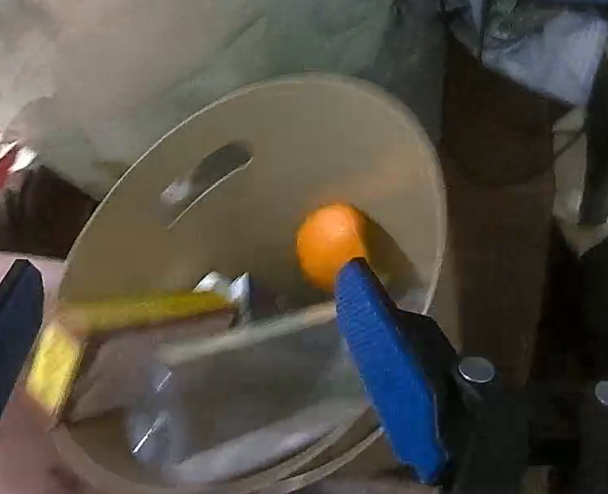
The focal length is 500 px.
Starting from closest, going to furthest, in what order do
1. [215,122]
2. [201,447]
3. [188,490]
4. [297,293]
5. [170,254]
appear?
[188,490]
[201,447]
[215,122]
[170,254]
[297,293]

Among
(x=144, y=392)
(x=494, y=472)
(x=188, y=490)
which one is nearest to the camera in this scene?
(x=494, y=472)

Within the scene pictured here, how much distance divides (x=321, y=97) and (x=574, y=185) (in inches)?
10.46

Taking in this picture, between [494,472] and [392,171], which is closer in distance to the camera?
[494,472]

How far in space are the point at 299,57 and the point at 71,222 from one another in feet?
1.46

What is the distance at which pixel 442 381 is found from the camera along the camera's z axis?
85 mm

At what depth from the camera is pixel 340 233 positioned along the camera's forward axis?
31.1 centimetres

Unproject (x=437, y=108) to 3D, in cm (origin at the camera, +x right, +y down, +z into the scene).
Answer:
(13.2, -12.6, 46.2)

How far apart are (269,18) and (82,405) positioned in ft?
0.71

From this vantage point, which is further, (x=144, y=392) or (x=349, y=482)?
(x=349, y=482)

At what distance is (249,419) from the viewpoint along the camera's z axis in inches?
7.58

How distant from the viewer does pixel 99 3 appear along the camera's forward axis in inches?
9.03

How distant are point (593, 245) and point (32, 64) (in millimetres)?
446

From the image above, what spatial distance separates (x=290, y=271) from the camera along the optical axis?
356 mm

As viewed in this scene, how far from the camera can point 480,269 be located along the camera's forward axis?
38.6cm

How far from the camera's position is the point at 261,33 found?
0.25 m

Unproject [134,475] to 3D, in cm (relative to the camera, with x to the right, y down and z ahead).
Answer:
(-6.3, 9.7, 18.5)

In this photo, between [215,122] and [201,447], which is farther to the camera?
[215,122]

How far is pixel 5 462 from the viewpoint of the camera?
0.20 meters

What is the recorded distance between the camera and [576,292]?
357 millimetres

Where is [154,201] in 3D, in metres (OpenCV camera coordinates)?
(-0.094, -0.028, 0.308)

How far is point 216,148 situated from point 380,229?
0.11 meters
